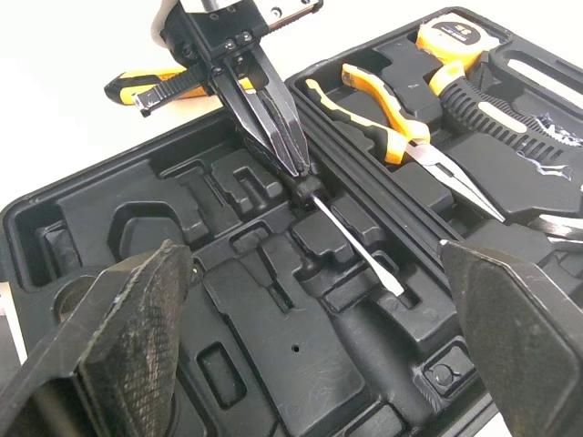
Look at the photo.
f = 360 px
| lens-to-pixel (x=229, y=237) distance | 20.8 cm. |
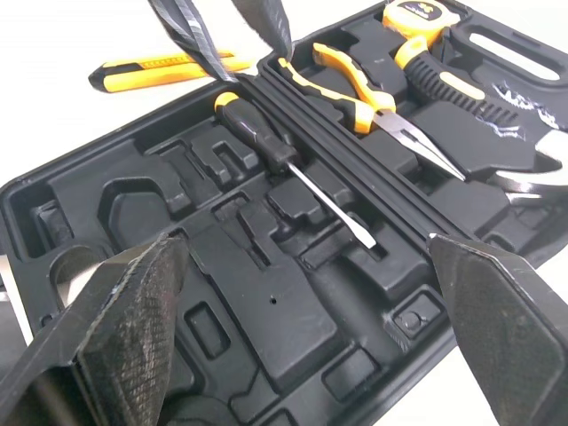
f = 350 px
| lens-to-pixel (x=117, y=101) distance | 29.3 cm. |
